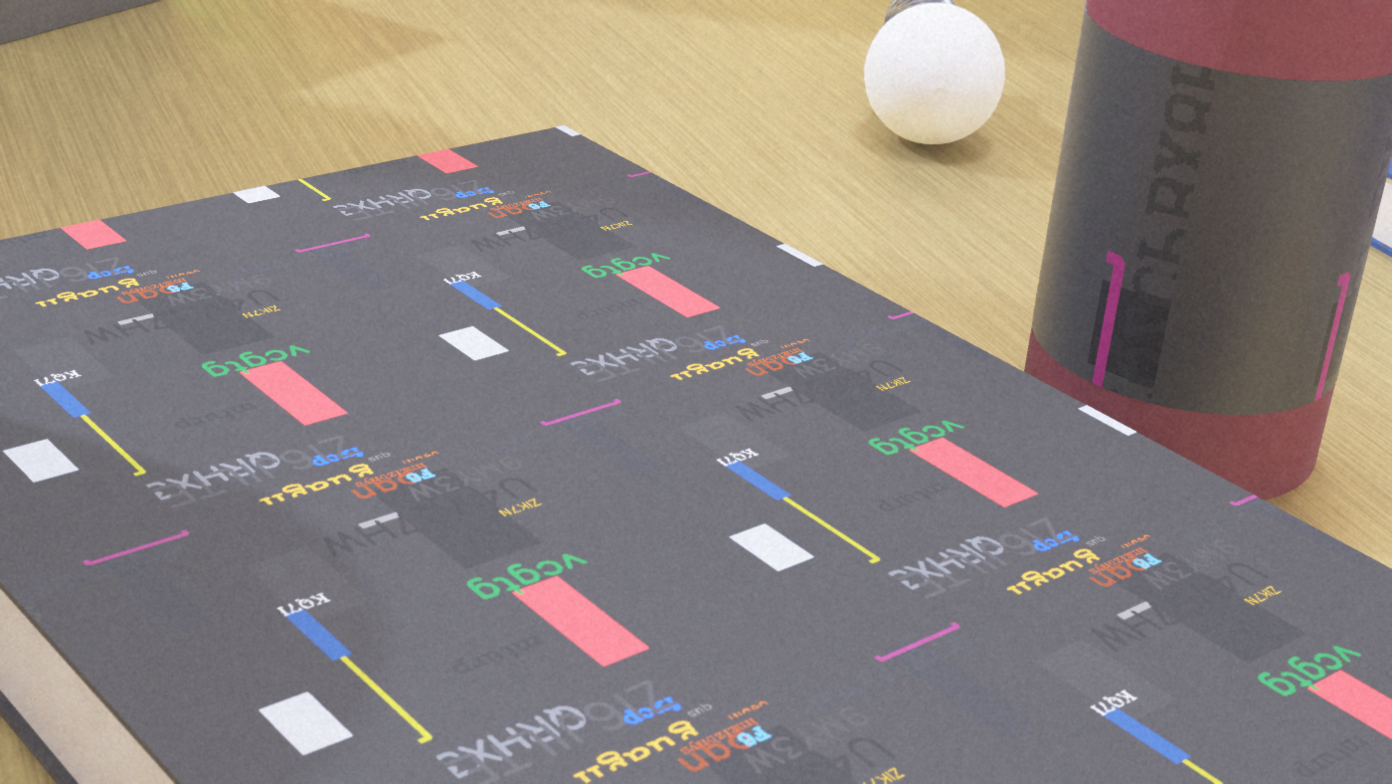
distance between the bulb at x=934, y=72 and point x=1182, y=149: 0.134 meters
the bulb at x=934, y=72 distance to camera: 0.414 meters
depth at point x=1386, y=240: 0.400 meters
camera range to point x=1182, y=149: 0.284 meters
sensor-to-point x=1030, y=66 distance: 0.483 meters
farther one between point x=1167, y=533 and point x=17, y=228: Point x=17, y=228
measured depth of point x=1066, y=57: 0.491 meters
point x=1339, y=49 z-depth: 0.276 meters
